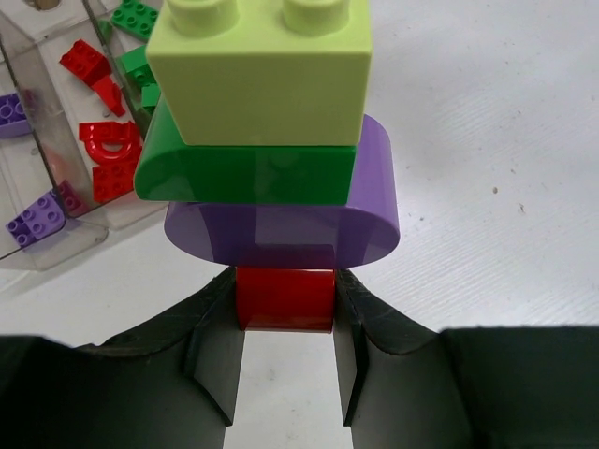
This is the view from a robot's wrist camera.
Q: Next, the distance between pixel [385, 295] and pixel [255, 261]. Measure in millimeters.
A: 219
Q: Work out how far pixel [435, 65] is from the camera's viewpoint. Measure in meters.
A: 0.346
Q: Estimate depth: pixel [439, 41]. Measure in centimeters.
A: 35.0
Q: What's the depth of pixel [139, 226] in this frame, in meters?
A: 0.333
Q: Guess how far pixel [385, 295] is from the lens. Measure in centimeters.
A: 31.1
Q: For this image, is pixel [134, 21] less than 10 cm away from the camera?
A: no
